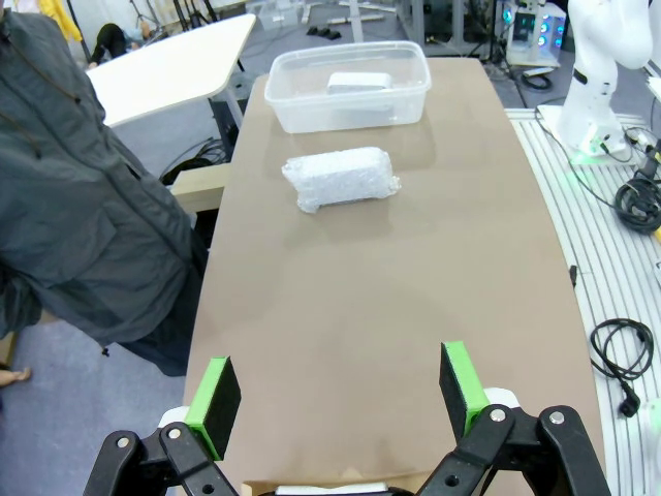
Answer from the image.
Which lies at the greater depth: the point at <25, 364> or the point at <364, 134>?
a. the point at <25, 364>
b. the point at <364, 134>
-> a
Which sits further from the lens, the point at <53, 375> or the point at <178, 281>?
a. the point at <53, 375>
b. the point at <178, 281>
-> a
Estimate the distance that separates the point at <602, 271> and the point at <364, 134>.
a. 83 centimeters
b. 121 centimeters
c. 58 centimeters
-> c
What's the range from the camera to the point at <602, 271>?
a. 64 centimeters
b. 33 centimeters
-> a
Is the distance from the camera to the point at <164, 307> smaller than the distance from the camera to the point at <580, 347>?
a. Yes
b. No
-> b
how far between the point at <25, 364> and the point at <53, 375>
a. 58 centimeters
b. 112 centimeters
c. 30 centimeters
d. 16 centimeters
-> c
